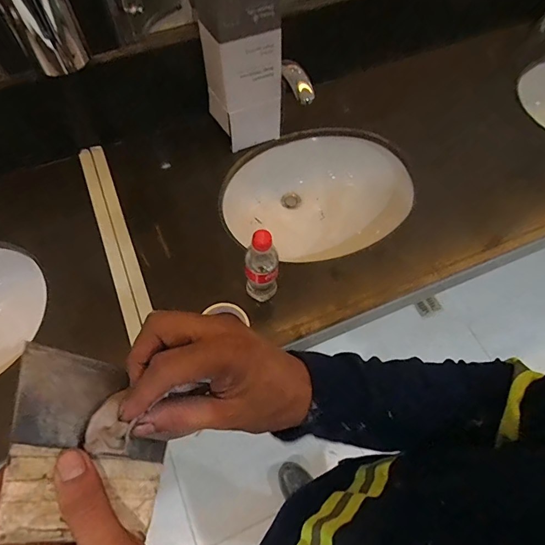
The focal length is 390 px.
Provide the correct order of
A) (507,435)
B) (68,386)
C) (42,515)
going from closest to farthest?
1. (42,515)
2. (68,386)
3. (507,435)

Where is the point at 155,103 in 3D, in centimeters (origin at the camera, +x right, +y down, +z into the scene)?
(-27.7, -40.0, 92.1)

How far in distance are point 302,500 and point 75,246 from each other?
2.129 ft

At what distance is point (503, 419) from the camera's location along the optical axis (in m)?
0.348

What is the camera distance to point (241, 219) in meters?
1.031

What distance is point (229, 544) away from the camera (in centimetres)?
124.4

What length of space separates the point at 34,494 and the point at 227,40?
0.699 meters

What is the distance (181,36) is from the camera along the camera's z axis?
2.617 ft

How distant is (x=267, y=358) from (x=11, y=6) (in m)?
0.638

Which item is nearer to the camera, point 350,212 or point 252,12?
point 252,12

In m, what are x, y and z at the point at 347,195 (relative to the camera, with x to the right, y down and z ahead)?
(0.196, -0.202, 1.034)

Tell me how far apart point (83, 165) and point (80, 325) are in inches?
14.91

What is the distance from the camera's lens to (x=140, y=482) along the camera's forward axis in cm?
24.8

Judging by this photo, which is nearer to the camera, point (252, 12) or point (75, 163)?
point (252, 12)

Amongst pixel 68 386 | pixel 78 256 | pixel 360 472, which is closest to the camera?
pixel 68 386

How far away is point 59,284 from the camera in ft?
2.489

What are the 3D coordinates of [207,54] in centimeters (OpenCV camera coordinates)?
(-12.8, -42.6, 76.0)

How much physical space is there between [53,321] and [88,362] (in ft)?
1.771

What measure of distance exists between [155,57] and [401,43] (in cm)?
61.1

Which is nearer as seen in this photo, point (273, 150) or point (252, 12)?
point (252, 12)

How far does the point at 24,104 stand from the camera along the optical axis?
2.656ft

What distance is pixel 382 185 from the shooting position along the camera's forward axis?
0.991 metres

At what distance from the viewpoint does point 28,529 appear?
199 mm
